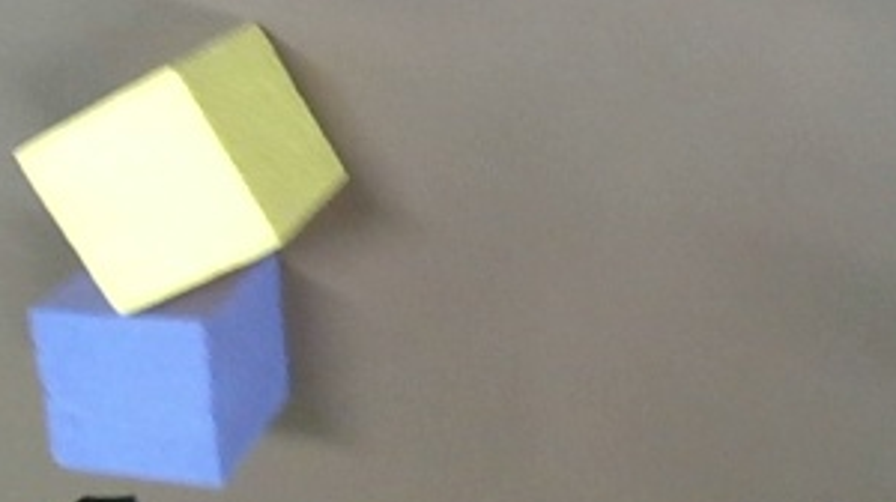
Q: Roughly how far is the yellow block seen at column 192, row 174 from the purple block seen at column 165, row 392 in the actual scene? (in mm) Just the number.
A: 75
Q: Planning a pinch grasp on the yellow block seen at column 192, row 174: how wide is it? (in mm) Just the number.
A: 83
